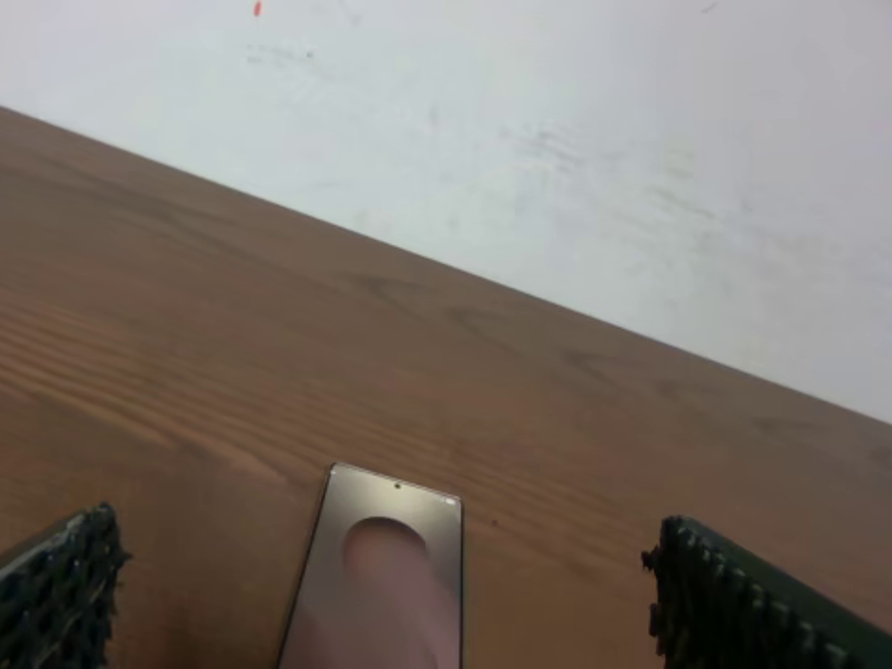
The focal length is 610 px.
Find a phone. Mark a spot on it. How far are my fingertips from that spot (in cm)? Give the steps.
Where the fingertips would meet: at (394, 549), depth: about 9.5 cm
Phone: at (378, 603), depth: about 27.4 cm
Ahead = object depth - fingertip depth = 27.4 - 9.5 = 17.9 cm
Right of the fingertips: about -0.9 cm
Down from the fingertips: about 8.8 cm
Straight-line distance = sqrt(ahead^2 + right^2 + down^2) = sqrt(17.9^2 + (-0.9)^2 + 8.8^2) = 20.0 cm
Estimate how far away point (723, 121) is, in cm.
54.0
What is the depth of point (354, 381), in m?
0.407
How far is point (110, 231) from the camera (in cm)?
46.1
